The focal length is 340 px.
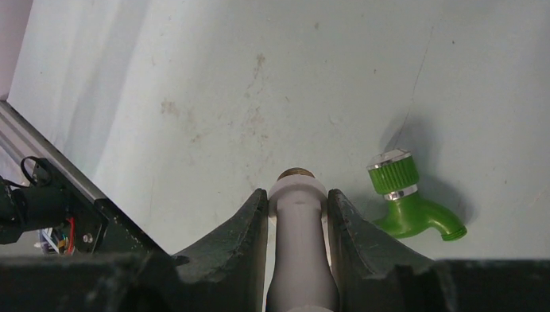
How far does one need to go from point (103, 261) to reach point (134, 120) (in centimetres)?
47.7

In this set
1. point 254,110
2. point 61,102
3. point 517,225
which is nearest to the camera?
point 517,225

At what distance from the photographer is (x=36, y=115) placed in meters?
0.614

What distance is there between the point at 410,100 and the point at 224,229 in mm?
240

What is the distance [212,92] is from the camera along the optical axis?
406 millimetres

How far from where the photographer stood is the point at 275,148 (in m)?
0.361

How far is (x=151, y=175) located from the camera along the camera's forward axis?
1.510 ft

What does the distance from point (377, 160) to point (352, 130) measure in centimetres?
5.3

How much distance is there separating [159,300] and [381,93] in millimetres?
291

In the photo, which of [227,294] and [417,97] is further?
[417,97]

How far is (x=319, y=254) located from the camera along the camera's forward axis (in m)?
0.108

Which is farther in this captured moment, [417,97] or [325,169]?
[325,169]

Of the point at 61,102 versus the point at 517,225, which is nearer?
the point at 517,225

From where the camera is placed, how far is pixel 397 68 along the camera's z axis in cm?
29.4

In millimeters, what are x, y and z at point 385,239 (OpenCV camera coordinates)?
(29, 22, 87)

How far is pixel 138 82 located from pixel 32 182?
0.868ft

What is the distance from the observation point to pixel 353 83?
12.43 inches

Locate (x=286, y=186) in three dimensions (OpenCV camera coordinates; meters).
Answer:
(0.005, 0.012, 0.140)

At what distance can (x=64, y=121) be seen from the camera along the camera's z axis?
22.41 inches

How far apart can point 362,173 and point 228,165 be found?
0.513 ft

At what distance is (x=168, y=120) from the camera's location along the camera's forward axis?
0.445m

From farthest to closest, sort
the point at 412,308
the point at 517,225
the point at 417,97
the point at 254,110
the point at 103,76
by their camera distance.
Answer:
the point at 103,76, the point at 254,110, the point at 417,97, the point at 517,225, the point at 412,308

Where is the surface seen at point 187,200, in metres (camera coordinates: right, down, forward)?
(-0.106, 0.055, 0.427)
